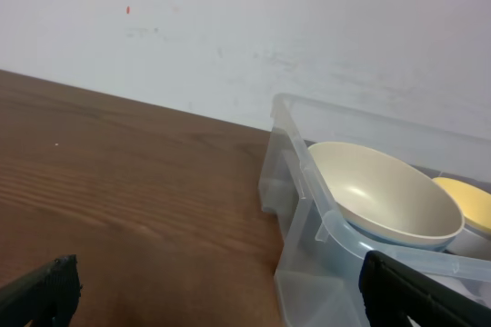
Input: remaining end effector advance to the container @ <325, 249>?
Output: About 0.086 meters.
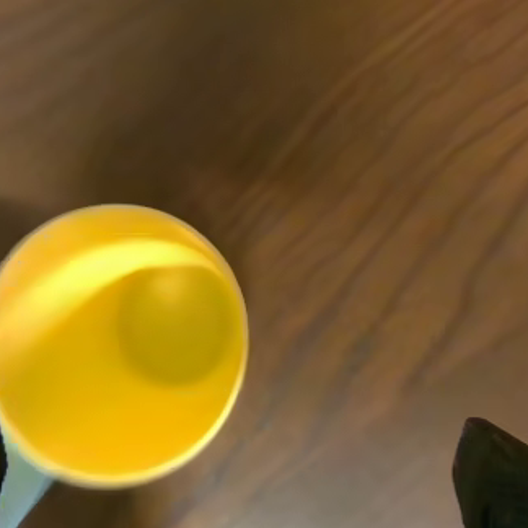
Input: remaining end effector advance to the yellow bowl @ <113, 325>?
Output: About 0.121 meters.
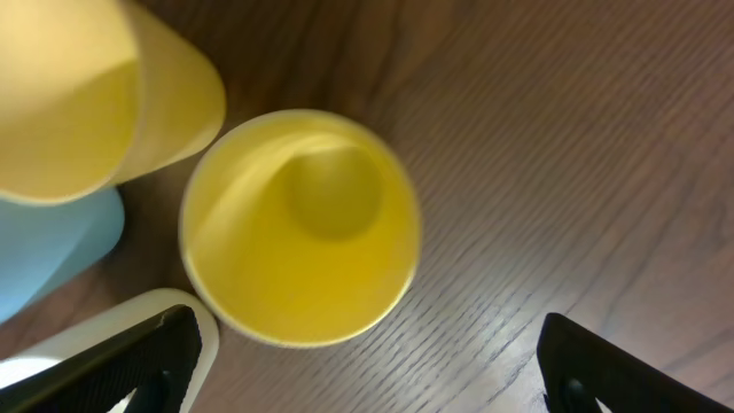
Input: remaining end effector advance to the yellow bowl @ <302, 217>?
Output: About 0.107 meters.
